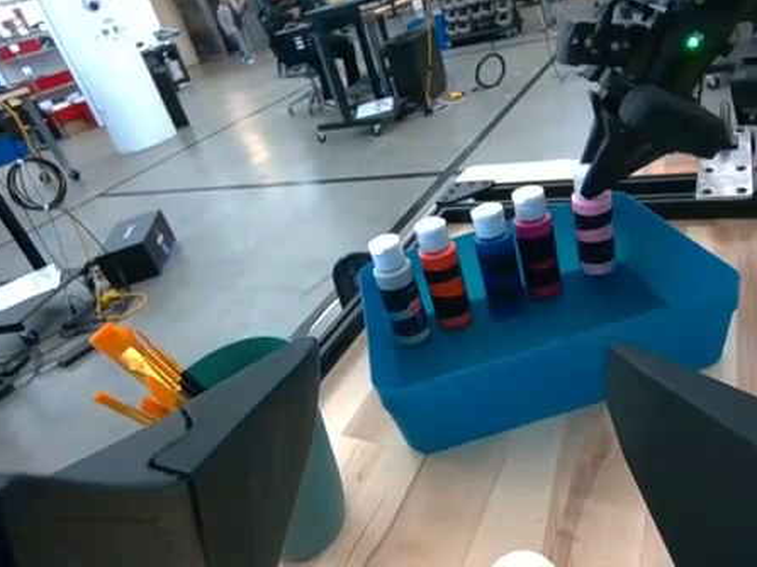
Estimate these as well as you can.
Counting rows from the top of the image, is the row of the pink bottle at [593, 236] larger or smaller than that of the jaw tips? smaller
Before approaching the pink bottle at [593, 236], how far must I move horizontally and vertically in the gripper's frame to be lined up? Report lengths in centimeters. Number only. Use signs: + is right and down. +14.5, +8.2
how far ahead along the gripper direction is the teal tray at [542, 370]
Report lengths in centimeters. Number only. 21.5
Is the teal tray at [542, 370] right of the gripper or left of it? right
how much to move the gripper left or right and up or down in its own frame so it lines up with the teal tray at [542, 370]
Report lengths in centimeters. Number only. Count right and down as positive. +7.3, +12.9
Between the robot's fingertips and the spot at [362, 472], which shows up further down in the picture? the spot at [362, 472]
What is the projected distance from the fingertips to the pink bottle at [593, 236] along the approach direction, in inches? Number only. 14.1
